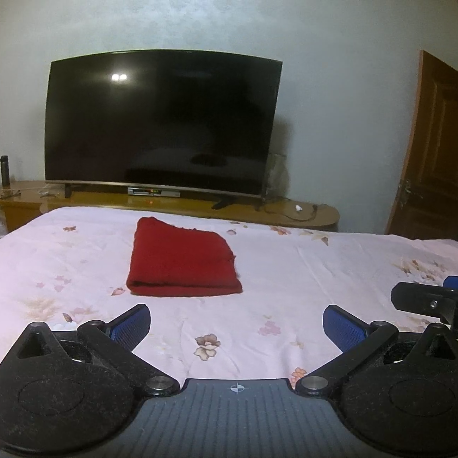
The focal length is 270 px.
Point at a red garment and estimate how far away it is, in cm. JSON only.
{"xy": [181, 259], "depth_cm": 53.2}
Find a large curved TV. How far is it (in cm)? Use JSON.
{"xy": [162, 123], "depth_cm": 111.4}
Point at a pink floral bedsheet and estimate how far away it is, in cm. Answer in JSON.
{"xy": [326, 275], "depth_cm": 56.3}
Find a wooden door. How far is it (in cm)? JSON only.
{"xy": [442, 155], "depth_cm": 133.2}
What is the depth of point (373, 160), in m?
1.486
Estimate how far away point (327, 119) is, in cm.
138.0
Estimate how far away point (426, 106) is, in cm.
121.4
